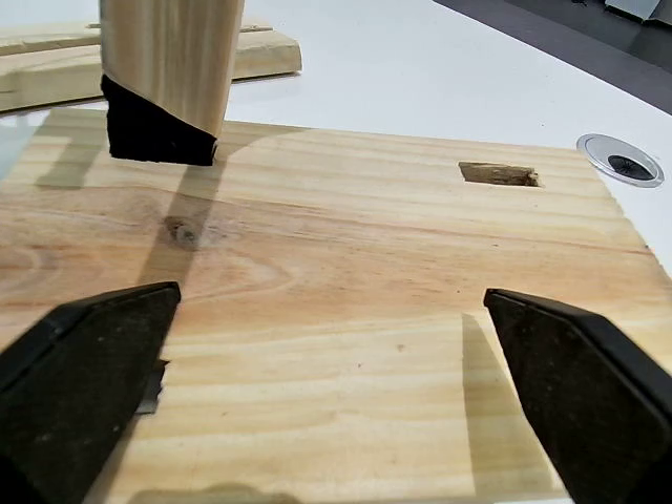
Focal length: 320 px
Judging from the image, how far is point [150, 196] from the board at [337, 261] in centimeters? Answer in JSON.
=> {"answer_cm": 7.5}
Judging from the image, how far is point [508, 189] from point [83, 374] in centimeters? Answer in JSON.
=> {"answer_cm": 16.1}
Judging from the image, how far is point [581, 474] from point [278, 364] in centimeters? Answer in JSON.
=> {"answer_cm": 7.3}
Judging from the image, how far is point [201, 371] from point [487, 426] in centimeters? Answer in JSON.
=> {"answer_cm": 8.1}
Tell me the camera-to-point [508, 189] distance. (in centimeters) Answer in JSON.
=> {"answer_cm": 14.3}
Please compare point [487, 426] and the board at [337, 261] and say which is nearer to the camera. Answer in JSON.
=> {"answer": "point [487, 426]"}
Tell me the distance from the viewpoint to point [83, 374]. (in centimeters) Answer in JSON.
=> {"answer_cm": 6.3}
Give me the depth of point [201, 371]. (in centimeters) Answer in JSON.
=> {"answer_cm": 9.0}
